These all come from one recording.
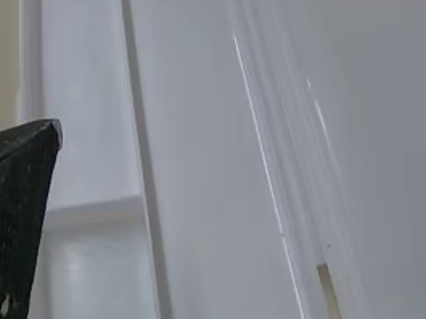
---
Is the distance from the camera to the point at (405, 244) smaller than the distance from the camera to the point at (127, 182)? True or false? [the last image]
true
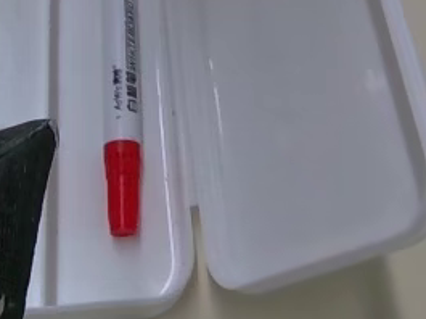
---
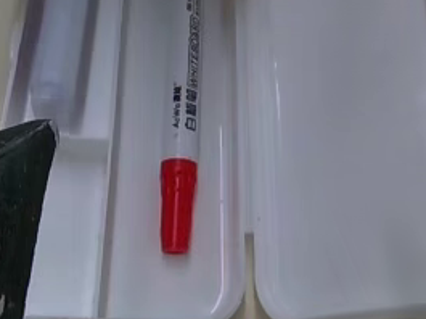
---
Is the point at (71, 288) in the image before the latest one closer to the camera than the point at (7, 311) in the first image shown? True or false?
false
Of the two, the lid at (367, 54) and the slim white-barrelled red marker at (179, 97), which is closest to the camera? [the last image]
the lid
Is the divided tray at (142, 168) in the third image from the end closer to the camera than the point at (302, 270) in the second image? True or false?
false
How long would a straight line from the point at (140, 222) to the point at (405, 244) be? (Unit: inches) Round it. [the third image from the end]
approx. 3 inches
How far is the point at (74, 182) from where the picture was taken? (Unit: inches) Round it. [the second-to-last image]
approx. 9 inches
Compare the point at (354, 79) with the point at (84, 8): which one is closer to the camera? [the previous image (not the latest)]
the point at (354, 79)
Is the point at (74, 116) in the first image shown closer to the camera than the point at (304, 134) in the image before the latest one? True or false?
false
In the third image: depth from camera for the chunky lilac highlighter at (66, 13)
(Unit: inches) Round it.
approx. 10 inches
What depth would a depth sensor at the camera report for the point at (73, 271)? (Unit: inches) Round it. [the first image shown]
approx. 8 inches
